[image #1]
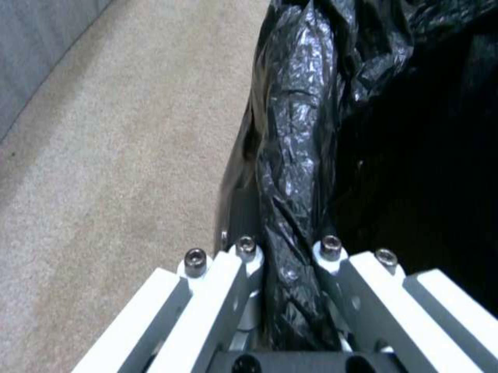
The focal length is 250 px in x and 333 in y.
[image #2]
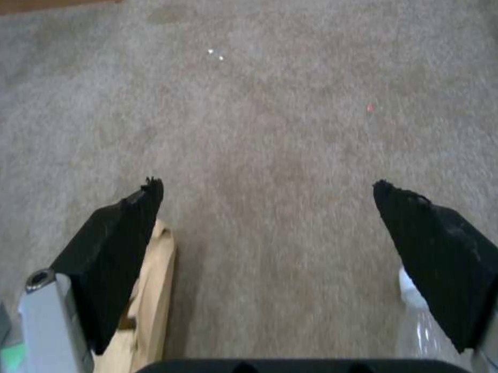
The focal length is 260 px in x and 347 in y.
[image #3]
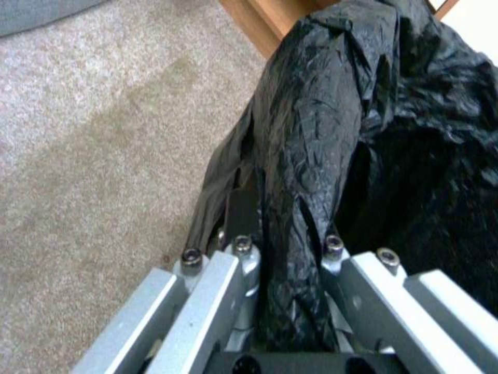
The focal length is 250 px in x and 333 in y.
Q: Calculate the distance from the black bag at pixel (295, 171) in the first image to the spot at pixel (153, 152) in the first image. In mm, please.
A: 323 millimeters.
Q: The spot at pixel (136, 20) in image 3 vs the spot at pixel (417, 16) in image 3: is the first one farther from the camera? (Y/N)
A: Y.
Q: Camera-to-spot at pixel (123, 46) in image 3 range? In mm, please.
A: 398 millimeters.
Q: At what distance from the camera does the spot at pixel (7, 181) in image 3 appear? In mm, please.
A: 254 millimeters.
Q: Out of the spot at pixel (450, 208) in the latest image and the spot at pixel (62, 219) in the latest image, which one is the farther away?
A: The spot at pixel (62, 219) in the latest image.
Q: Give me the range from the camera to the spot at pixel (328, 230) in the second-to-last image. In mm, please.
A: 286 millimeters.
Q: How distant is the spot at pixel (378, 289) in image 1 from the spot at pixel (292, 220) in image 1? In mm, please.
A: 38 millimeters.
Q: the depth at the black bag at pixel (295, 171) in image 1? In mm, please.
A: 110 millimeters.
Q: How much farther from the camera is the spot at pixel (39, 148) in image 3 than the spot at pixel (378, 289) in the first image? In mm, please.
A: 203 millimeters.
